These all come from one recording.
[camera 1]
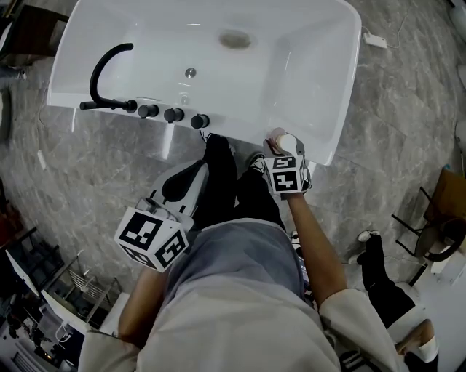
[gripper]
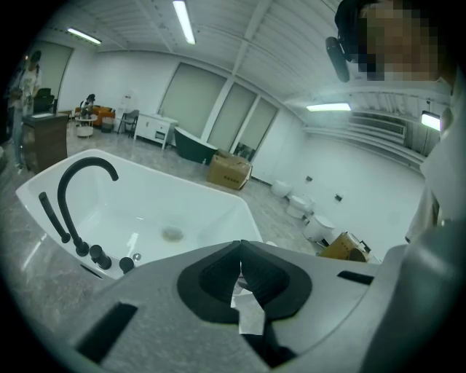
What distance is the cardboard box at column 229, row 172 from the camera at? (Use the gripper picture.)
Roughly 2.26 m.
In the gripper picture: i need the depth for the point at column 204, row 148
Roughly 2.74 m.
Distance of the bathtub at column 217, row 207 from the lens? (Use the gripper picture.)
Roughly 0.95 m.
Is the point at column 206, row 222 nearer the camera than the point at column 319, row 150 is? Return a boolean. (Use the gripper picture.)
True
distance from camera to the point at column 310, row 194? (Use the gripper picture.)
Roughly 3.01 m.
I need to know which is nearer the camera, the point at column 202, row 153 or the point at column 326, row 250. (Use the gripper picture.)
The point at column 326, row 250.
